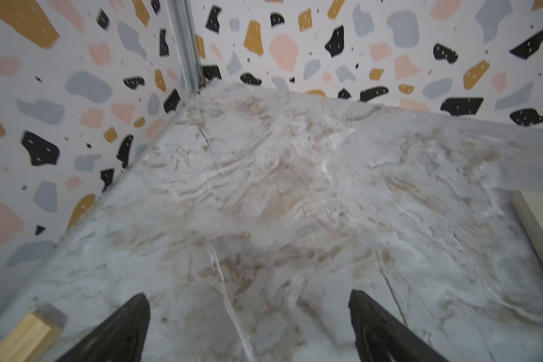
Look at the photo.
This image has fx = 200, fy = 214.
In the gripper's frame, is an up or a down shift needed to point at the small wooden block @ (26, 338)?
down
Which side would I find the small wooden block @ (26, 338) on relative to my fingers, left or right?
left
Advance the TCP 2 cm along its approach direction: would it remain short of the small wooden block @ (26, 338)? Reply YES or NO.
YES
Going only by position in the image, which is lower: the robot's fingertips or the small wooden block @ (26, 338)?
the small wooden block @ (26, 338)
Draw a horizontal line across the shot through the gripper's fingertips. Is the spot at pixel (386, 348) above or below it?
below
